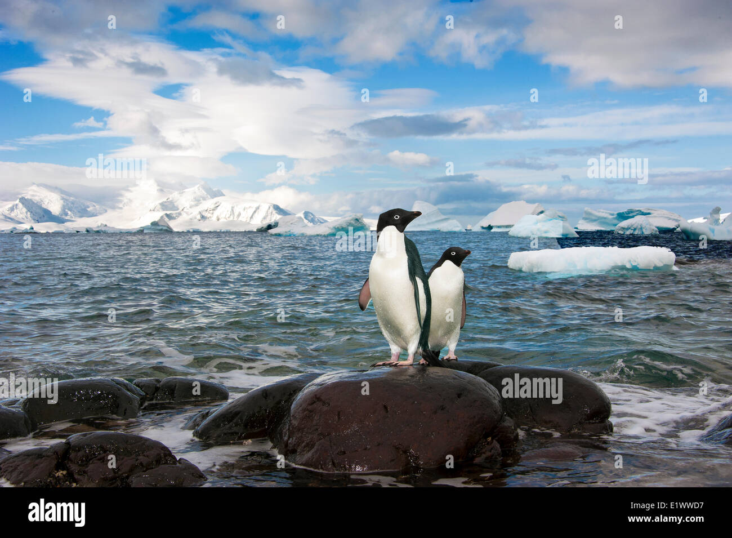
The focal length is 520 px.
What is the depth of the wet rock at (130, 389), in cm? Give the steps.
Edge pixels: (113, 377), (144, 398)
True size ≈ 44.0 cm
Apparent size = √((144 − 113)² + (398 − 377)²) = 37 px
Depth = focal length × true size / apparent size = 520 × 44.0 / 37 = 618.4 cm
